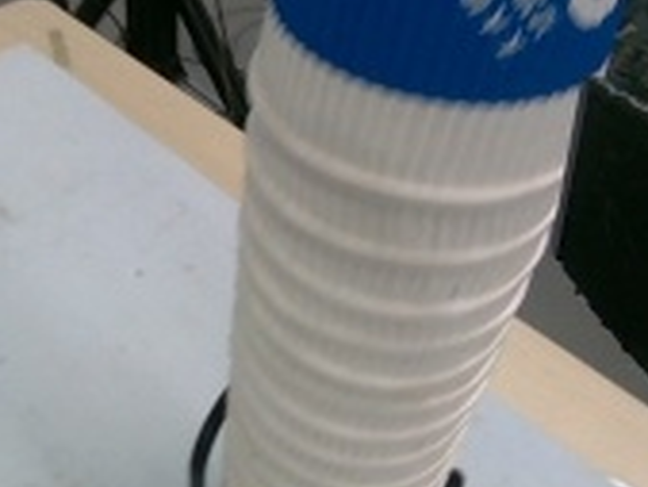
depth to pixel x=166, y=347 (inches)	19
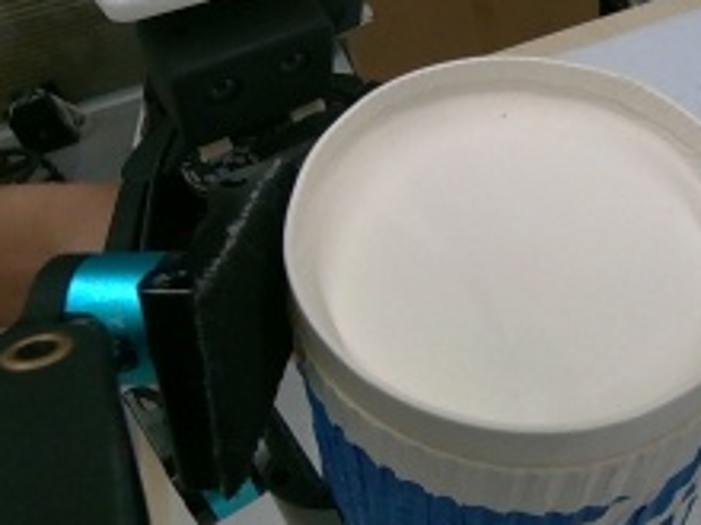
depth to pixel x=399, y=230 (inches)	3
